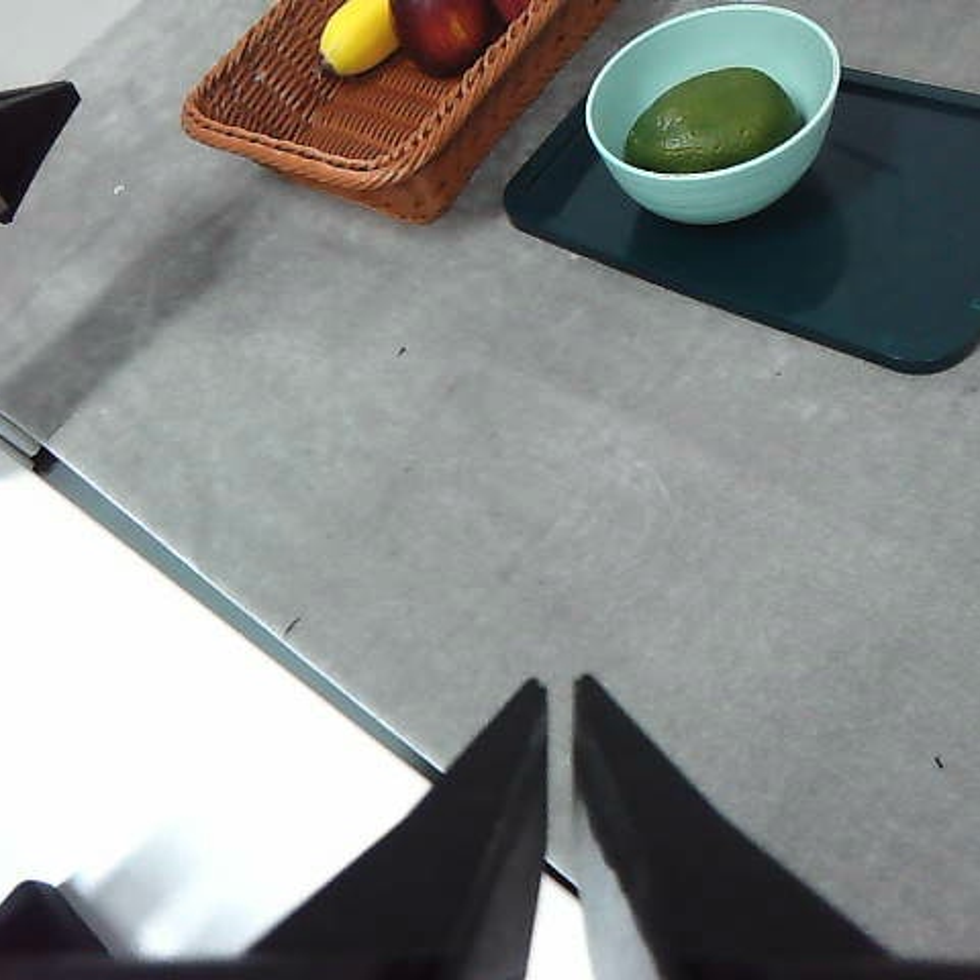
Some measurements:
**What's your best estimate of how long the dark-green avocado at pixel (x=723, y=117) is (inches)? Tell me briefly.**
Maybe 3.1 inches.

**Where along the depth axis is the teal bowl at pixel (x=740, y=35), counting from the camera (inches)? Tell me briefly.**
Looks like 18.2 inches.

**I'd like to know the distance between the dark-green avocado at pixel (x=723, y=117) and the teal bowl at pixel (x=740, y=35). Give it in inches. Tell me briefly.**
Looks like 2.4 inches.

